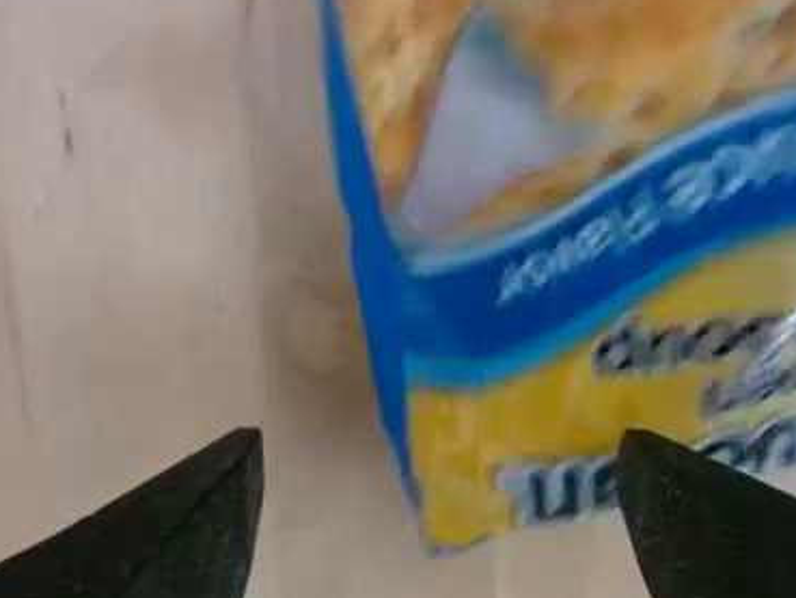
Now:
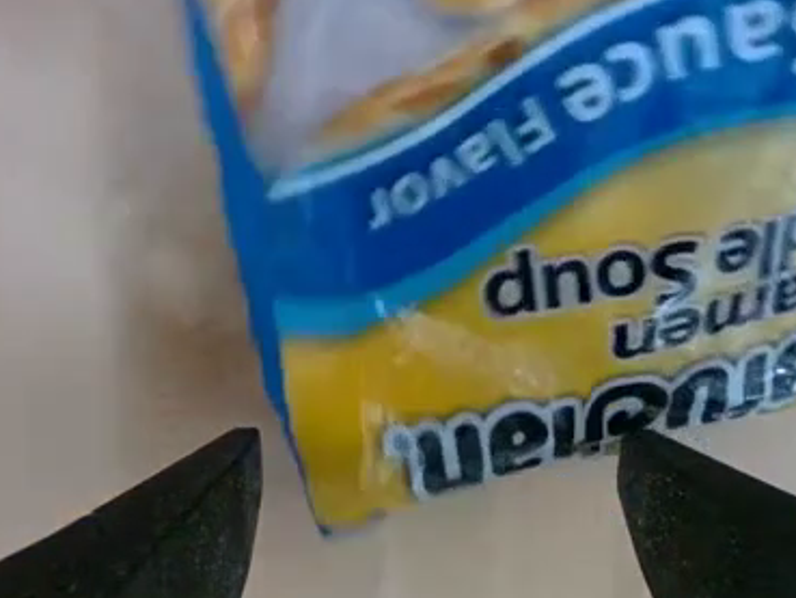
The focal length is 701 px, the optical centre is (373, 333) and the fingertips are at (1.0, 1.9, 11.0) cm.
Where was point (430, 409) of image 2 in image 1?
[542, 451]
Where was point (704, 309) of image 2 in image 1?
[787, 370]
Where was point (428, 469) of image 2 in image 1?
[537, 502]
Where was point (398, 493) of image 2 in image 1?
[505, 521]
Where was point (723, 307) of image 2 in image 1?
out of view
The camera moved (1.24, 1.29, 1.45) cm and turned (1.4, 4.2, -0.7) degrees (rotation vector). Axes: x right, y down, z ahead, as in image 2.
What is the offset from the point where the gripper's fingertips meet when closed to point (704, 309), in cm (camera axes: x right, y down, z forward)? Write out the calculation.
Match in image 1: (787, 370)
Lens distortion: small
Corrected for the turn = (787, 370) rotated by (-1.4, -4.2, 0.7) degrees = (720, 390)
Parallax in y = 390 - 309 = 81 px
Pixels from centre = 390 - 333 = 57 px
Depth = (focal length * move down - pixels from centre * move ahead) / parallax = (701 * 1.29 - 57 * 1.45) / 81 = (904.29 - 82.65) / 81 = 821.64 / 81 = 10.1 cm
Right of the camera = (x - centre x) * depth / focal length = (704 - 373) * 10.1 / 701 = 4.8 cm
Down from the camera = (y - centre y) * depth / focal length = (309 - 333) * 10.1 / 701 = -0.3 cm
From the fingertips = (right, down, depth) - fingertips = (4.8, -0.3, 10.1) - (1.0, 1.9, 11.0) = (3.8, -2.2, -0.9) cm
Between the fingers? no
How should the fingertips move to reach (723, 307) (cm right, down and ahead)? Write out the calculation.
Match in image 1: out of view, so can't triangulate
Estimated depth: about 9.8 cm
Right of the camera = (x - centre x) * depth / focal length = (723 - 373) * 9.8 / 701 = 4.9 cm
Down from the camera = (y - centre y) * depth / focal length = (307 - 333) * 9.8 / 701 = -0.4 cm
From the fingertips = (right, down, depth) - fingertips = (4.9, -0.4, 9.8) - (1.0, 1.9, 11.0) = (3.9, -2.3, -1.2) cm
Between the fingers? no
